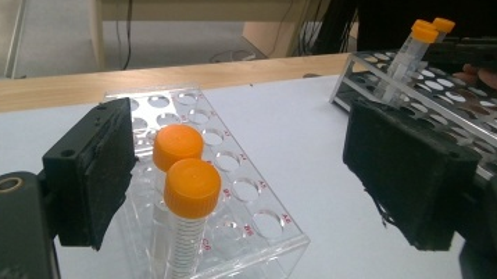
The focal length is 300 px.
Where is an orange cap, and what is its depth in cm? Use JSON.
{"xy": [192, 178], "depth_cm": 11.0}
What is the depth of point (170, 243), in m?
0.129
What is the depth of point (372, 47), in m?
1.389
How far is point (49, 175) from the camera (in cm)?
6.6
